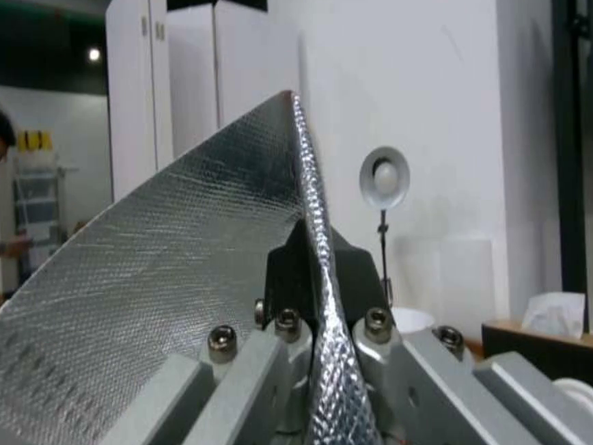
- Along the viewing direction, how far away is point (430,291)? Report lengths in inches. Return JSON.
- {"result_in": 41.6}
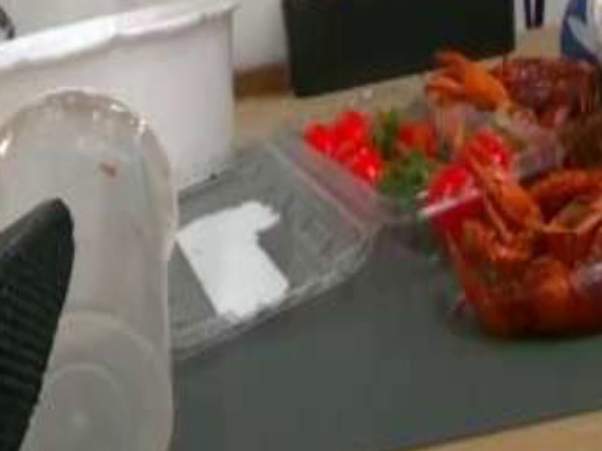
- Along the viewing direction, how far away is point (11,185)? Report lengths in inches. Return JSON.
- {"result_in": 11.2}
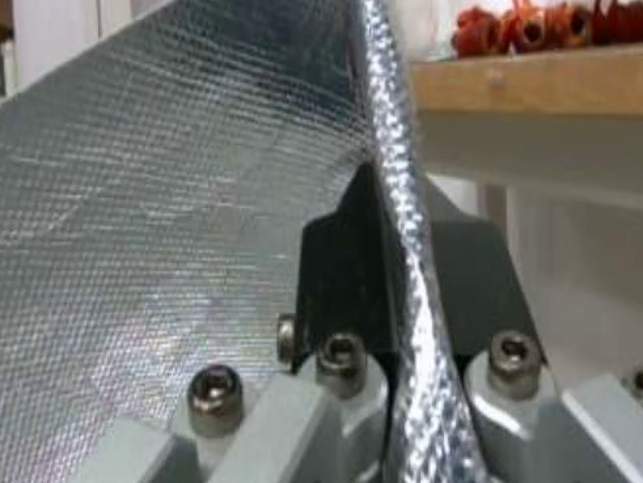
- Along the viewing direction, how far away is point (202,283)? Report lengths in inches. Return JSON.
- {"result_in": 7.2}
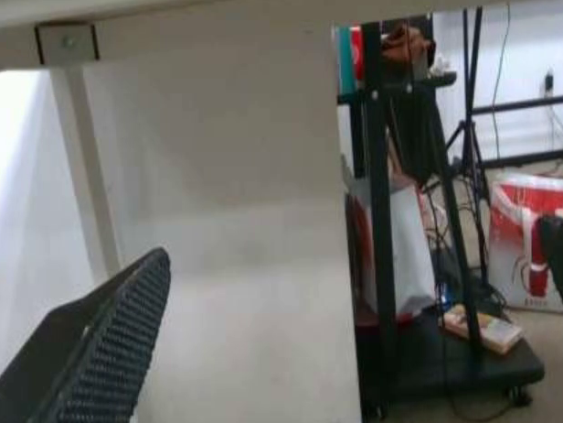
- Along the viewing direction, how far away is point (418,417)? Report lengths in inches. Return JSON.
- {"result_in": 39.5}
